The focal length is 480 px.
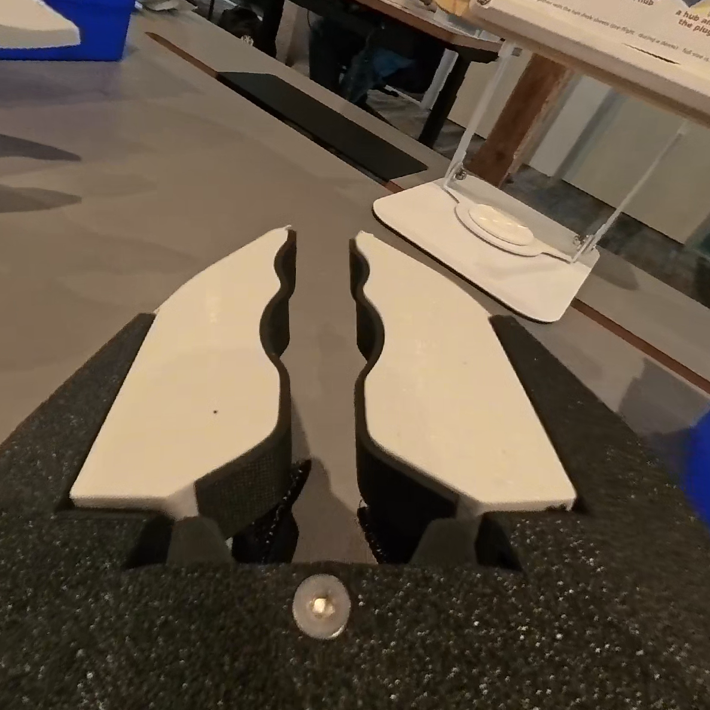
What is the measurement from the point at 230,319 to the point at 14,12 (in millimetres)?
159

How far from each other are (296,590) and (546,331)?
1.070ft

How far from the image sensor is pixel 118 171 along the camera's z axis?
0.957ft

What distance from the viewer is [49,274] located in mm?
213

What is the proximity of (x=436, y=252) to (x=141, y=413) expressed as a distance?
317 millimetres

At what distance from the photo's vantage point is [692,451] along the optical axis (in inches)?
11.98

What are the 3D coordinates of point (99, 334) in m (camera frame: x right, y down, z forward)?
(-0.111, -0.011, 0.202)

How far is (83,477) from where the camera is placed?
6.6 cm

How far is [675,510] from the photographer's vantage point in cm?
6.8

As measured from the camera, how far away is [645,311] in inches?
16.95

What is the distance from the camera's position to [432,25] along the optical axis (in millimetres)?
1441

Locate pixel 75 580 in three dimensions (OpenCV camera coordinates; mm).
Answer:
(-32, 24, 57)

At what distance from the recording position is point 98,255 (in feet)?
0.77

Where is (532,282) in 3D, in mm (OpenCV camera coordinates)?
(138, -62, 387)

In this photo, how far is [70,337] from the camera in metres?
0.20
